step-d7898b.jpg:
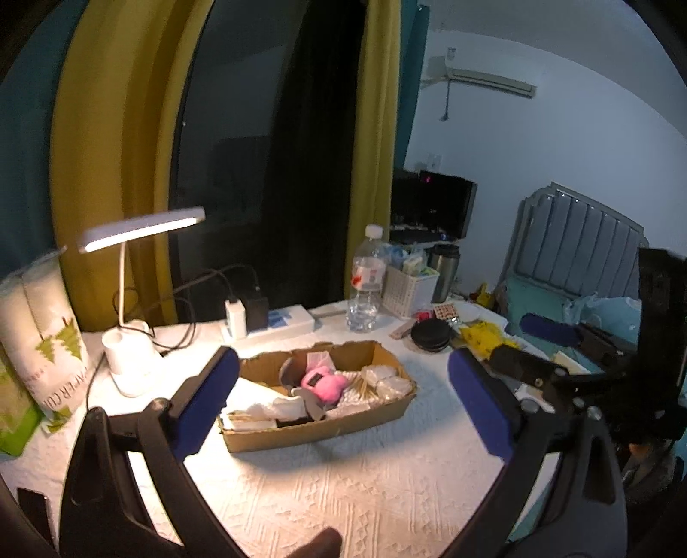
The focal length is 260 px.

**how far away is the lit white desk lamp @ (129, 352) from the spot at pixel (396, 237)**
140.3 centimetres

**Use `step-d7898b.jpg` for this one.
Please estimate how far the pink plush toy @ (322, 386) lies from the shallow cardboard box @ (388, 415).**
10.1 centimetres

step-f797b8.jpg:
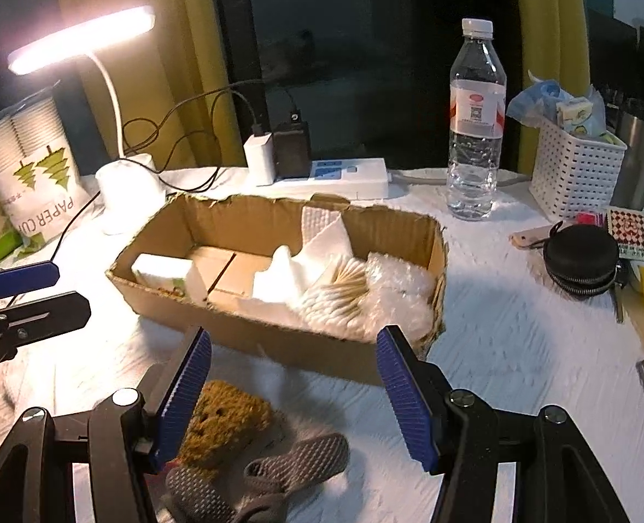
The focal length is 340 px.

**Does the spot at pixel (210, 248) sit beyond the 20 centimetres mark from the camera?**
Yes

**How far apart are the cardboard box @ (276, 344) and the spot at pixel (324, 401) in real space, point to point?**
5.4 centimetres

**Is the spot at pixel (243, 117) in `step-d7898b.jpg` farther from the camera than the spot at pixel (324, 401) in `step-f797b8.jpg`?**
Yes

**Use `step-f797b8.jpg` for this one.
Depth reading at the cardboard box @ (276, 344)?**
21.7 centimetres

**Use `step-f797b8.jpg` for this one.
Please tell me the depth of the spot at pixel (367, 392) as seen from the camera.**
22.4 centimetres

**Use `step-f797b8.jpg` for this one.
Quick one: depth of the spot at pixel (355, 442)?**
19.7 centimetres

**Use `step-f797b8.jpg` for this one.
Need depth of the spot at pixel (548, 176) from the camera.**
34.5 centimetres

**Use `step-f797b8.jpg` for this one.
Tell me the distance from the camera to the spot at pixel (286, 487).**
15.8 centimetres

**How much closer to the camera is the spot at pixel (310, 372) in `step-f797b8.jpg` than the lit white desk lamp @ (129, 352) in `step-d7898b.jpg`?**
5.8 centimetres

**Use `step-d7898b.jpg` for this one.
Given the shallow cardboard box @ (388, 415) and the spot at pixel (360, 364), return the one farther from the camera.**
The spot at pixel (360, 364)

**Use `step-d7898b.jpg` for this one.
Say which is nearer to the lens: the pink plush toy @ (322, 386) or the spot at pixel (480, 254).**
The pink plush toy @ (322, 386)

